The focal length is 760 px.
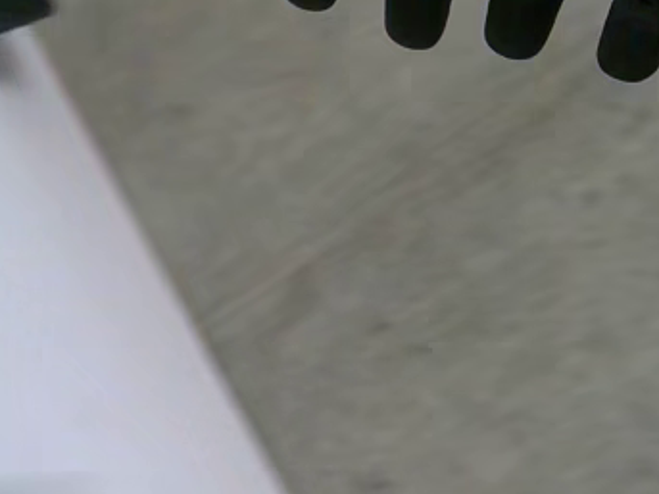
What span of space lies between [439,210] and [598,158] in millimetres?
136

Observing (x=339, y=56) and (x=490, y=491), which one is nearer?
(x=490, y=491)

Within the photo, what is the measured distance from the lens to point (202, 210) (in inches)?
29.36

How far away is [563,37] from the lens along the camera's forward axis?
681 millimetres

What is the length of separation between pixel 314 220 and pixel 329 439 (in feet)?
0.66

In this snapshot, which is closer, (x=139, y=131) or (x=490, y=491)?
(x=490, y=491)

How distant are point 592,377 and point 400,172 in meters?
0.24

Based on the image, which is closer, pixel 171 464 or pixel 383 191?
pixel 171 464

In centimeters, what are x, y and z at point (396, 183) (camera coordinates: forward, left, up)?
(69.2, -5.9, 5.6)

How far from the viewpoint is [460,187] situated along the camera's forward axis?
67.5 centimetres

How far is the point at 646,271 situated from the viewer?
611 millimetres

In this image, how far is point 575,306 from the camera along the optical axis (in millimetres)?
619

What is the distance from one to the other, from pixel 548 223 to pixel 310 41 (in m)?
0.29

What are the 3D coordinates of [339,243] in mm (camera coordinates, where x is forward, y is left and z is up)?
(694, -8, 3)

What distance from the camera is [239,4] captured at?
0.80 metres

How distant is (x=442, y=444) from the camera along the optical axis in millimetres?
620

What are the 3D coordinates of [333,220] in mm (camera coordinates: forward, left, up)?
(702, -3, 24)

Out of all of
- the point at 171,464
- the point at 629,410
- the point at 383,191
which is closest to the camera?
the point at 171,464

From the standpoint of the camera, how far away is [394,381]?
64.5 cm

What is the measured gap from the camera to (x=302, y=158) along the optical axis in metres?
0.73

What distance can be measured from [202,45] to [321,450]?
43.1 cm

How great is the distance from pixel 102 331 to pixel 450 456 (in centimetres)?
29.7

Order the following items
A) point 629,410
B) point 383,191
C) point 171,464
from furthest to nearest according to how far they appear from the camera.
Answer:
point 383,191
point 629,410
point 171,464
